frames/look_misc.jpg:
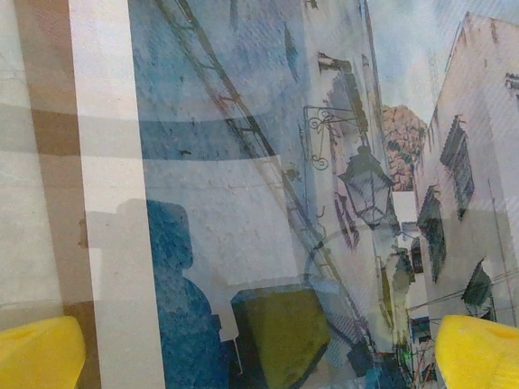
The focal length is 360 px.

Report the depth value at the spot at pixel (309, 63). 12.6 cm
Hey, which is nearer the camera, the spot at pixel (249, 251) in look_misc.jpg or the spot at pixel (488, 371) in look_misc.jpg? the spot at pixel (488, 371) in look_misc.jpg
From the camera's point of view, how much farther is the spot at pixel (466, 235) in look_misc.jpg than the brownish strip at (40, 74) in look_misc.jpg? 4.5 cm
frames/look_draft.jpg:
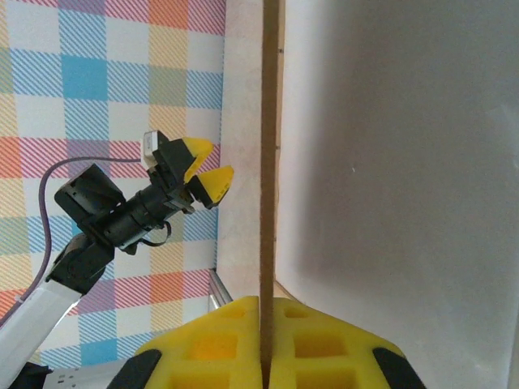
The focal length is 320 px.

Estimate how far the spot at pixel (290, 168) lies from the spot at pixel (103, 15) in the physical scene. 55.2 cm
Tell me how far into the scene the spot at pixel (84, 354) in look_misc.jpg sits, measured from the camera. 9.4 cm
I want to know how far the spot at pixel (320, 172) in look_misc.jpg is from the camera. 12.3 cm
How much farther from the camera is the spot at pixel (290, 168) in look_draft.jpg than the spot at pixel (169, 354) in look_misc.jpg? 35.2 cm
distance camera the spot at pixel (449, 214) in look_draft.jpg 22.6 cm
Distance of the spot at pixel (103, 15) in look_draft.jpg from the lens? 67.1 cm
